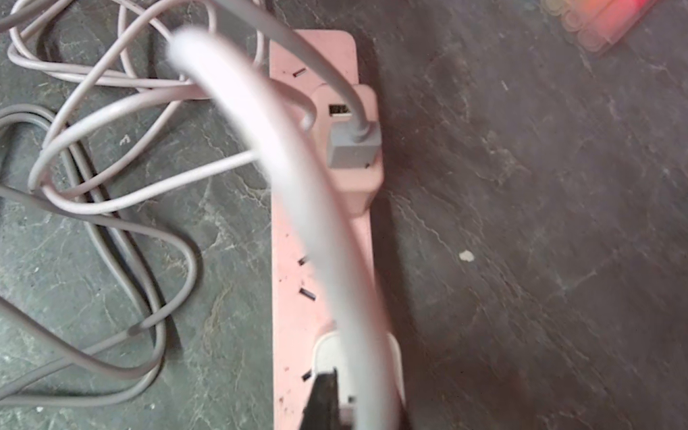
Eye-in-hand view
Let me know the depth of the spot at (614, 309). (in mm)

246

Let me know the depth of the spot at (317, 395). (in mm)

95

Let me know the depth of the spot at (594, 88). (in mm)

271

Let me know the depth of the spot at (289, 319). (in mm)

194

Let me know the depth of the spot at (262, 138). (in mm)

60

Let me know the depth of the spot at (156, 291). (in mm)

216

